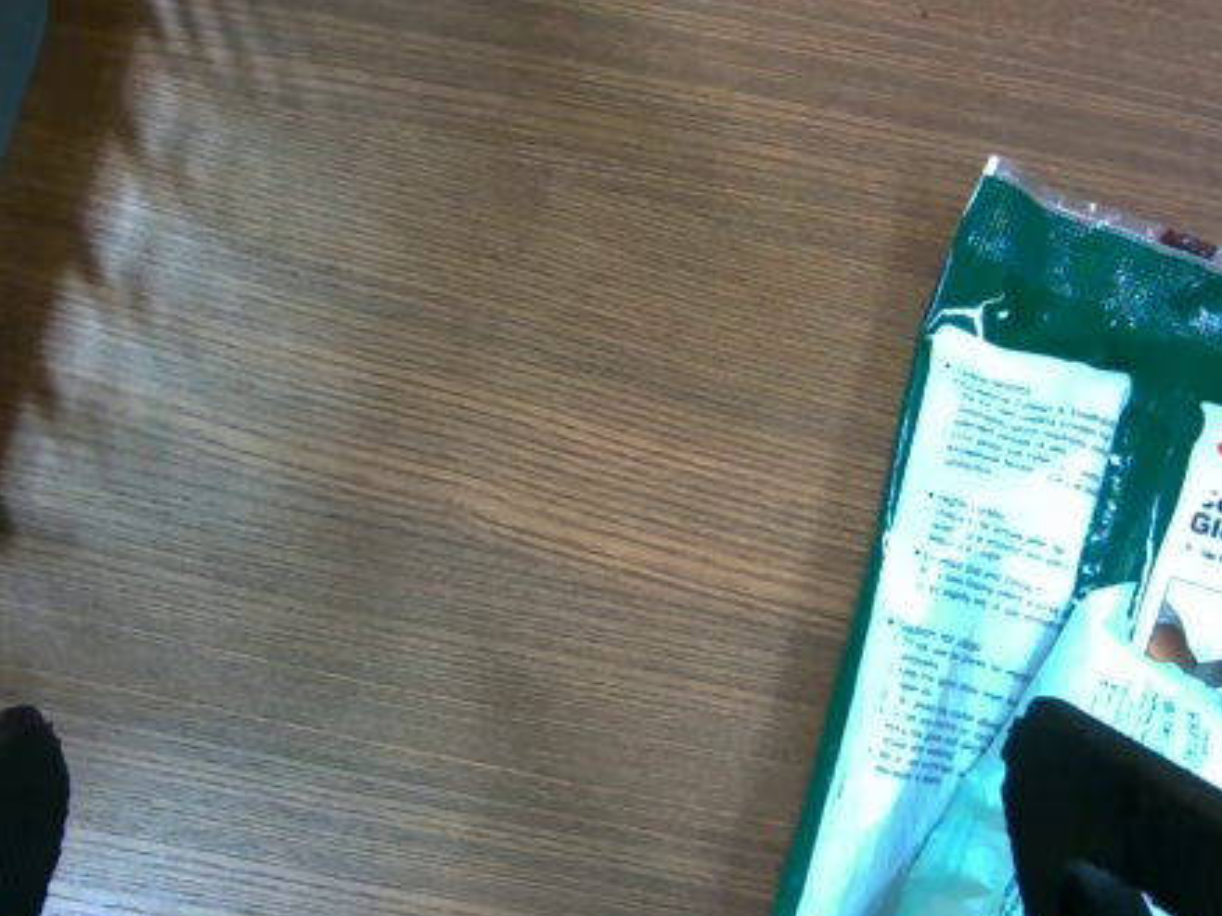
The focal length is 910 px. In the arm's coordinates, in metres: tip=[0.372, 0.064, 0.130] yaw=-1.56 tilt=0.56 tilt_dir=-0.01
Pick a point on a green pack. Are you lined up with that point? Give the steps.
Green pack: at (1156, 446)
Spot straight below the gripper: (515, 623)
Error right in the image ≈ 0.164 m
Error up in the image ≈ 0.047 m
Image right, in the arm's axes = (cos(yaw), sin(yaw)) = (cos(-1.56), sin(-1.56)) = (0.011, -1.000)
Image up, in the arm's axes = (-sin(yaw), cos(yaw)) = (1.000, 0.011)
Move = error right × image right + error up × image up = 0.164 × (0.011, -1.000) + 0.047 × (1.000, 0.011) = (0.049, -0.163) m
New position = tip + move = (0.372, 0.064) + (0.049, -0.163) = (0.421, -0.099) m
Length of the move = √(0.049² + (-0.163)²) = 0.170 m
Lined up (within 0.02 m)? 0.170 ≥ 0.02, so no
